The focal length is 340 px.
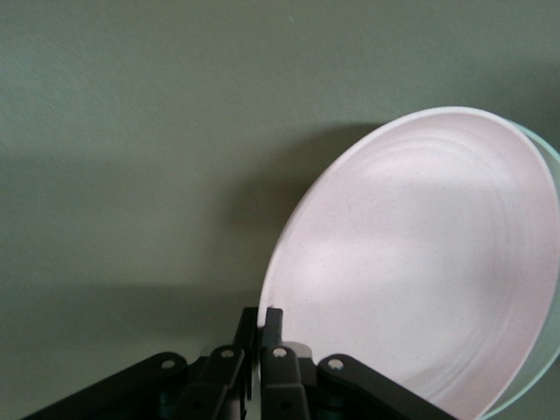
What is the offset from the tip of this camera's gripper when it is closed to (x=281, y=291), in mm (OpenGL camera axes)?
(10, 23, -8)

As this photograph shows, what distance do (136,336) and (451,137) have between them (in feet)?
0.659

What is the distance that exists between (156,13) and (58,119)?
71mm

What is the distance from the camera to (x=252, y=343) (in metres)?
0.136

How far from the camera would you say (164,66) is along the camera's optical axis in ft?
0.556

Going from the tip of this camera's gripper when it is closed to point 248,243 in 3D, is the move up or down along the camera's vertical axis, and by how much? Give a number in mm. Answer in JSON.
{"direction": "up", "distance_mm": 45}

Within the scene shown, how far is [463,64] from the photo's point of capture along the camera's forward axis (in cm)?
19.6

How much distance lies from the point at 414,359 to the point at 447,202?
0.324 feet

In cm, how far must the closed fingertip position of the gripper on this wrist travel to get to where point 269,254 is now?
5.0

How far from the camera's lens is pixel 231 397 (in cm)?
9.8

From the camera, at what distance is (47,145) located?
16.7 centimetres

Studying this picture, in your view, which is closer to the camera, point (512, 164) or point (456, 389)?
point (512, 164)

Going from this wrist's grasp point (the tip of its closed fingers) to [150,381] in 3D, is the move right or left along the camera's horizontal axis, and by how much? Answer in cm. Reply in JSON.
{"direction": "left", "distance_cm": 3.0}

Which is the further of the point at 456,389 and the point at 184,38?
the point at 456,389

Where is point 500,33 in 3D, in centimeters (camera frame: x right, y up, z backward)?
(12.7, 10.5, -19.7)

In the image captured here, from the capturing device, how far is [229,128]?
0.591ft

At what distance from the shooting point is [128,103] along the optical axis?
0.557ft

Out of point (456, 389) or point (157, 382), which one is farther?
point (456, 389)

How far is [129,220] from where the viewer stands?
0.180m

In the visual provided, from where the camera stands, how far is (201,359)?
0.126 meters

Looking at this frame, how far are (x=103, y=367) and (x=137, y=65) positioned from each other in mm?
166

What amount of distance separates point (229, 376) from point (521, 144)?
179 millimetres

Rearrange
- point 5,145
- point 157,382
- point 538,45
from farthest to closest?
point 538,45
point 5,145
point 157,382

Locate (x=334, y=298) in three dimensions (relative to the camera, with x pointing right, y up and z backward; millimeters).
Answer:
(29, -47, -188)

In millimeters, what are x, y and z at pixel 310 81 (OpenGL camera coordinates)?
(15, 71, -183)

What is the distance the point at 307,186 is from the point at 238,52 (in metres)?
0.080

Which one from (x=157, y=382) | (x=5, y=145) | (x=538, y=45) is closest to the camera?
(x=157, y=382)
